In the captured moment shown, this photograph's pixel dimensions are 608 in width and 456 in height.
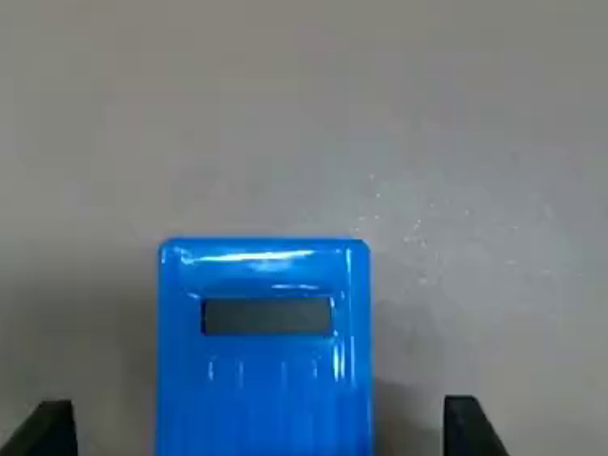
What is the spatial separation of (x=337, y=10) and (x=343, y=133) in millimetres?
39

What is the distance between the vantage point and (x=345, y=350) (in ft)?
0.473

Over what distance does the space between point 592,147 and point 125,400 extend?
0.154m

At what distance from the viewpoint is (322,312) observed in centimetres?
14.5

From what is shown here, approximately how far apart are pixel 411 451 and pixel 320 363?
2.05 inches

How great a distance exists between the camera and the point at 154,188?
7.13 inches

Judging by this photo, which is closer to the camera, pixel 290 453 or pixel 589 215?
pixel 290 453

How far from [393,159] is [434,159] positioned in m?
0.012

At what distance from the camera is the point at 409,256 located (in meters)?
0.182

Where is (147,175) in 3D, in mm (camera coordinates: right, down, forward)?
(-45, -15, 181)

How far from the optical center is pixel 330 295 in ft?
0.476

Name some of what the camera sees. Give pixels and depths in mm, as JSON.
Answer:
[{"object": "blue eraser", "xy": [266, 392], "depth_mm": 143}]

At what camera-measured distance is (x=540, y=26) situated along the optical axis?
0.190 metres

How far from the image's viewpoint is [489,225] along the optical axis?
0.602 feet

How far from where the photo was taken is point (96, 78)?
18.4 cm

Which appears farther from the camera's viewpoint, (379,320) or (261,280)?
(379,320)

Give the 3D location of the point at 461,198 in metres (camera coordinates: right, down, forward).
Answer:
(0.046, -0.009, 0.184)
